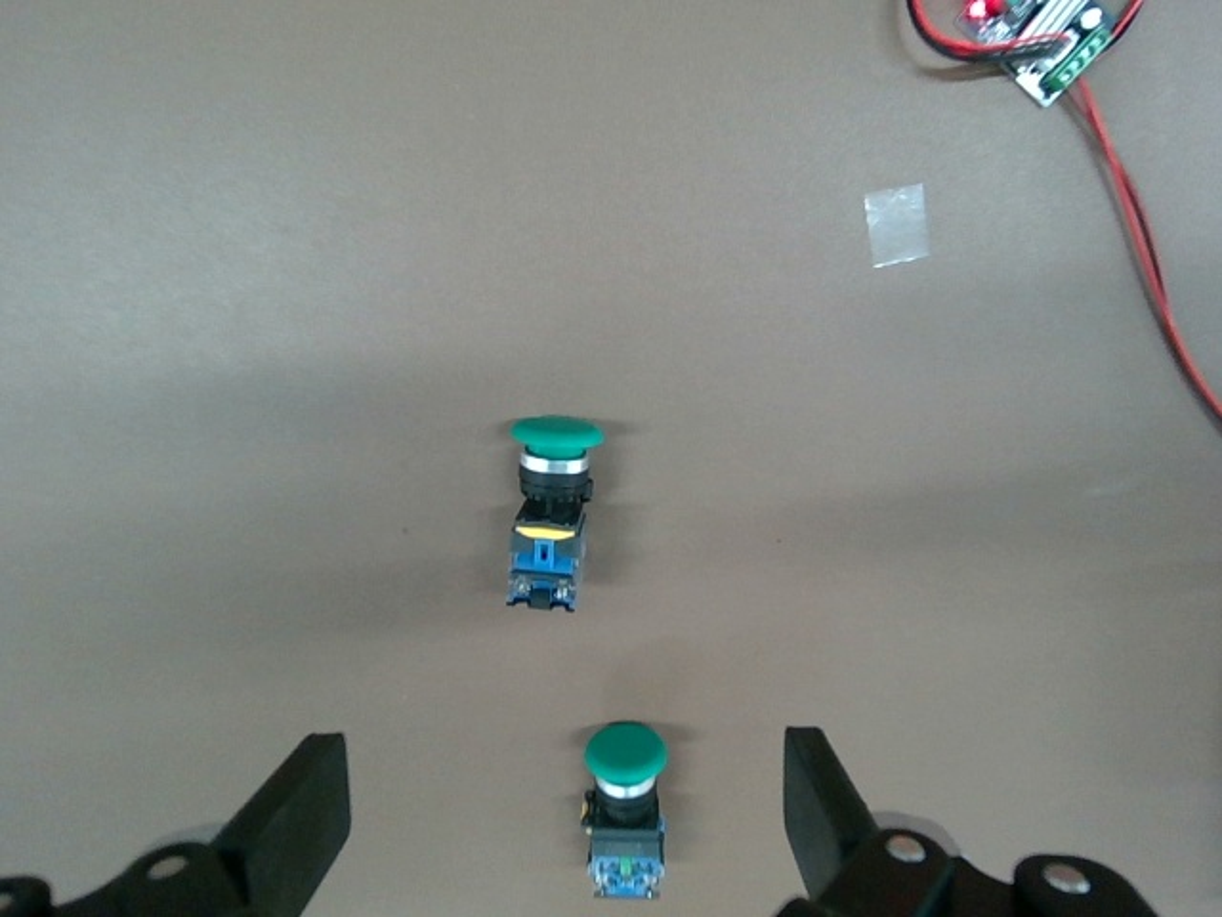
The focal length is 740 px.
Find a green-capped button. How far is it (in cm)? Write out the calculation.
Position in the image: (625, 753)
Edge pixels: (585, 754), (667, 754)
Size in the image = 667 - 585 = 82 px
Real size ≈ 3.8 cm
Depth = focal length * real size / size in the image = 740 * 3.8 / 82 = 34.3 cm
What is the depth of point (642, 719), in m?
0.362
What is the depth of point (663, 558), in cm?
34.1
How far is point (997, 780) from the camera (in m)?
0.364
